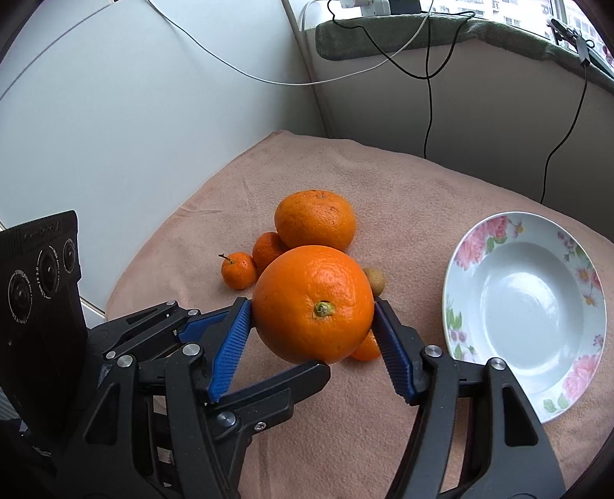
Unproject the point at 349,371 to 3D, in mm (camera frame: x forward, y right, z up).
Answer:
(161, 32, -92)

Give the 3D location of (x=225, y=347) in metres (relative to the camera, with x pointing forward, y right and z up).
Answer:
(0.081, -0.031, -0.037)

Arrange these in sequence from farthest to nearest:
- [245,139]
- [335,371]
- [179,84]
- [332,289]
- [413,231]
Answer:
[245,139]
[179,84]
[413,231]
[335,371]
[332,289]

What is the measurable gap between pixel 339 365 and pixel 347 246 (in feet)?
0.345

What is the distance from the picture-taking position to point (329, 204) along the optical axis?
0.202 meters

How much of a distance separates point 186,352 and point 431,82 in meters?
0.440

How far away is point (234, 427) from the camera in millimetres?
59

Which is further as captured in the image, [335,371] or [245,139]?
[245,139]

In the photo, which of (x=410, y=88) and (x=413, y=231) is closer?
(x=413, y=231)

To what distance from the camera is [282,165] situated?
0.355m

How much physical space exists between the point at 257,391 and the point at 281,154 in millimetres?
366

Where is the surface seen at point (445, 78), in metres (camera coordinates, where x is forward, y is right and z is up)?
(0.254, 0.216, 0.264)

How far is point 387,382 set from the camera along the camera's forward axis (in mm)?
148

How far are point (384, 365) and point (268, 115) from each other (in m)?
0.452

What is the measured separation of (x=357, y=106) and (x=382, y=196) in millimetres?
289

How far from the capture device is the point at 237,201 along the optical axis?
332mm

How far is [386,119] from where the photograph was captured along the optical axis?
1.304ft

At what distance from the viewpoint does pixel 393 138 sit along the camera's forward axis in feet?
1.380

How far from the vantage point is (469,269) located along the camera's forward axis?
0.513 ft

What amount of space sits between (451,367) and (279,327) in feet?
0.225

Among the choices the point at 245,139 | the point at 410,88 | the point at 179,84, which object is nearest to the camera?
the point at 179,84

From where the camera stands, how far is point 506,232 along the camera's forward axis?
15.7 cm
